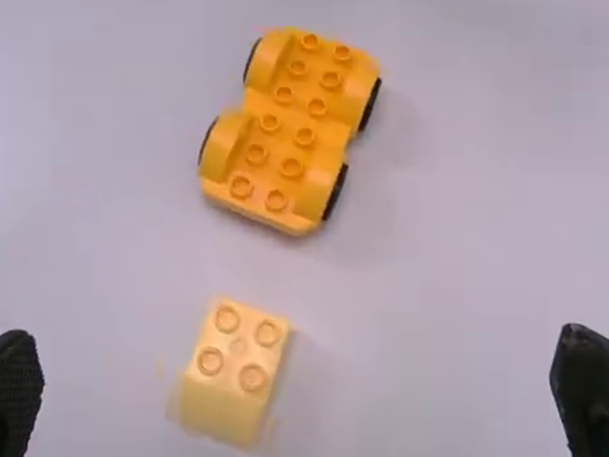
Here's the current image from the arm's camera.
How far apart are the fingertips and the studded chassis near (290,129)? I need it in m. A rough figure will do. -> 0.15
